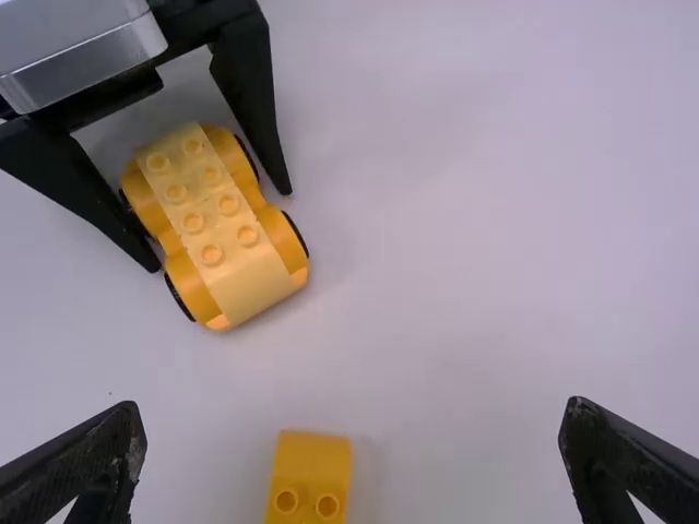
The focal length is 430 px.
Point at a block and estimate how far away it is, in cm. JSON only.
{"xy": [309, 472], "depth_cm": 16.9}
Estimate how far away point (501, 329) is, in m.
0.215
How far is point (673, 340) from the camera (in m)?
0.222
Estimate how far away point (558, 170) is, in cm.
24.6
